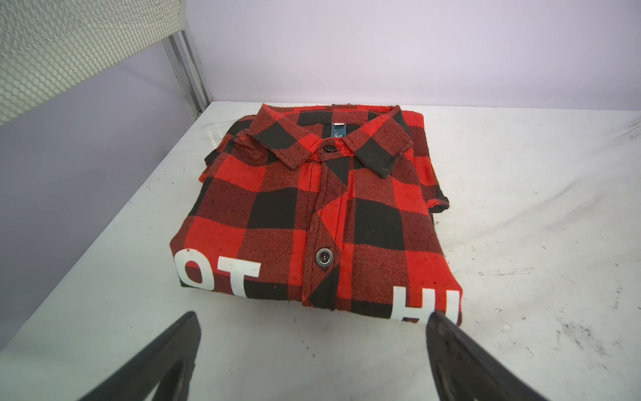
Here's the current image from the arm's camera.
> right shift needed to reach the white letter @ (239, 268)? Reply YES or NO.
NO
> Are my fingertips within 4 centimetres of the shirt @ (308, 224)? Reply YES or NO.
NO
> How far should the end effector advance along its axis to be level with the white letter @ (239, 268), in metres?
The white letter @ (239, 268) is 0.057 metres ahead.
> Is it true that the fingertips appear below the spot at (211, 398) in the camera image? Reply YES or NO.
NO.
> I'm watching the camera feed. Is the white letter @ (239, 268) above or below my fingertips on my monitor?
In the picture, the white letter @ (239, 268) is above the fingertips.
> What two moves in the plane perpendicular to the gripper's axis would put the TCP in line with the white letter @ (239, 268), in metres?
Move the gripper 0.051 metres to the left and 0.022 metres down.
